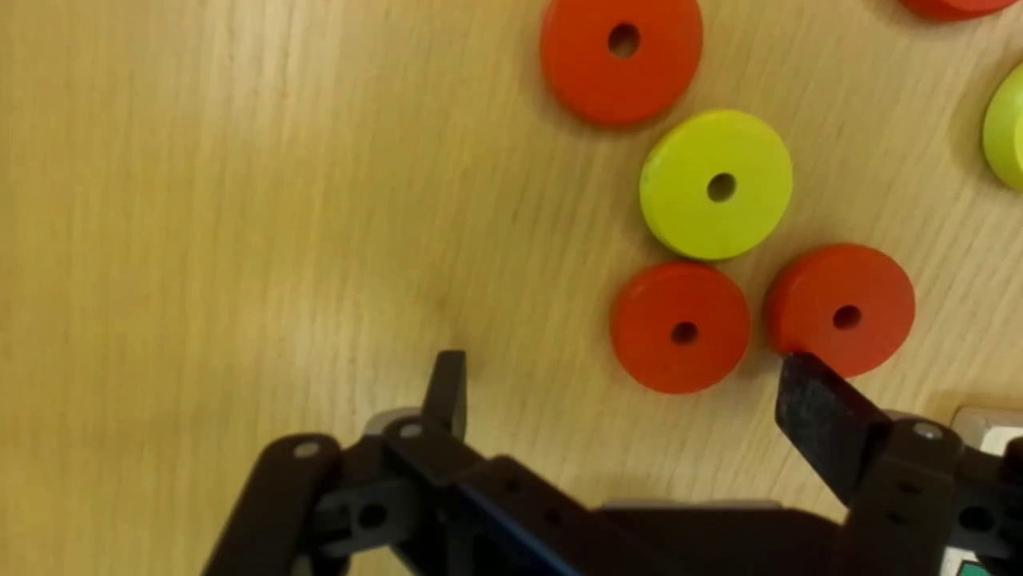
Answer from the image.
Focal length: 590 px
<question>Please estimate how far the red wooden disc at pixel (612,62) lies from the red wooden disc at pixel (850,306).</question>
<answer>approx. 91mm</answer>
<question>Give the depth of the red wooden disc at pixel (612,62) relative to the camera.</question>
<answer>approx. 132mm</answer>
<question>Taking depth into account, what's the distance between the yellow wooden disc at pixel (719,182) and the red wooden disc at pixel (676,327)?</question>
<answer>approx. 40mm</answer>
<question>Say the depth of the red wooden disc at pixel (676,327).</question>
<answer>approx. 160mm</answer>
